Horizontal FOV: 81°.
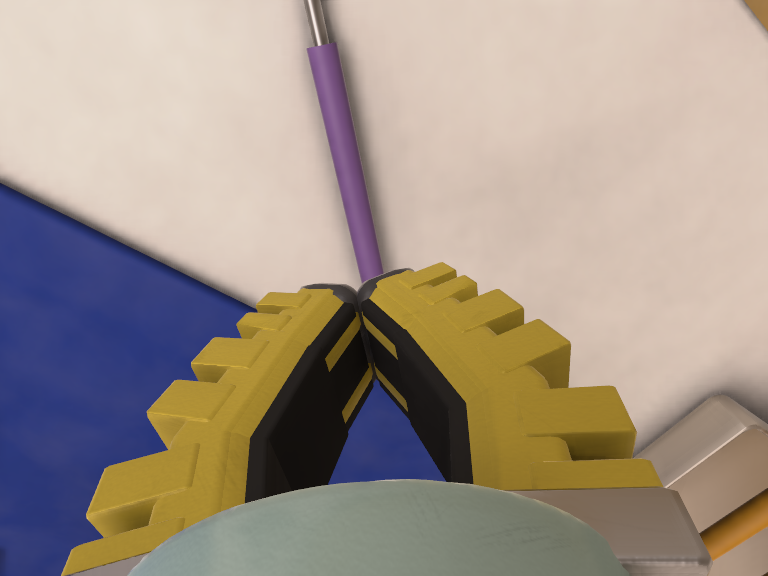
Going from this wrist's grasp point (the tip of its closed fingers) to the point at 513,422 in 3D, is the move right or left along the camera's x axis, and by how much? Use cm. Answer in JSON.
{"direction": "right", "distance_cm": 2.4}

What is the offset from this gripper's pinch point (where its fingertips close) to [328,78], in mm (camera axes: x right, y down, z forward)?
(-17, -96, 55)

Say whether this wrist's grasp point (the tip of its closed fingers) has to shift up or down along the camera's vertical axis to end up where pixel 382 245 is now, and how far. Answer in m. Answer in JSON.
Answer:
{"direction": "up", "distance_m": 0.036}

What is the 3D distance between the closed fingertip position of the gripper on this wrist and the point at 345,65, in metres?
0.124

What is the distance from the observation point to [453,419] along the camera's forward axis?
74 mm

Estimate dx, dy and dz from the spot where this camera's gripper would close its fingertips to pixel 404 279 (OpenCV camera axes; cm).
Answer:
(0.9, -1.7, -0.9)

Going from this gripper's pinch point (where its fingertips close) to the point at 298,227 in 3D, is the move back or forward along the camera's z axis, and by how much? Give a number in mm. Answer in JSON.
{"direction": "forward", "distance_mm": 95}

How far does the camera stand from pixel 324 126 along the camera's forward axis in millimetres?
192

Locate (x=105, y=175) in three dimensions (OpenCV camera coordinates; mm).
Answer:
(-120, -48, 193)

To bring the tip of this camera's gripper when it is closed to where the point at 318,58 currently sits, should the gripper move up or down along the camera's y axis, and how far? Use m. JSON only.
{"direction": "up", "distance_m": 0.102}

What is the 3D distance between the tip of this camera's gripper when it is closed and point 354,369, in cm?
0.8

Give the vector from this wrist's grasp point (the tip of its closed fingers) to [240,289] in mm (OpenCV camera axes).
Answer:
(-68, -14, 108)

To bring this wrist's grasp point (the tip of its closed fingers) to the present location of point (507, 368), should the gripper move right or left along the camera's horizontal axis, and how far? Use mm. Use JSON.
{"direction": "right", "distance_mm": 26}

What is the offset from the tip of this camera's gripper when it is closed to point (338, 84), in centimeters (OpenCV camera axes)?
(-1.3, -9.4, 5.7)

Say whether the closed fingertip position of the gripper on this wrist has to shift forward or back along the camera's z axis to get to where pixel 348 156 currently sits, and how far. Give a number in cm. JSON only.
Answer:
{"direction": "forward", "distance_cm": 7.0}

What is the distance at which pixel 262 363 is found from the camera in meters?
0.091

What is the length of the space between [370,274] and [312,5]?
0.364ft

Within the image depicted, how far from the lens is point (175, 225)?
0.678ft
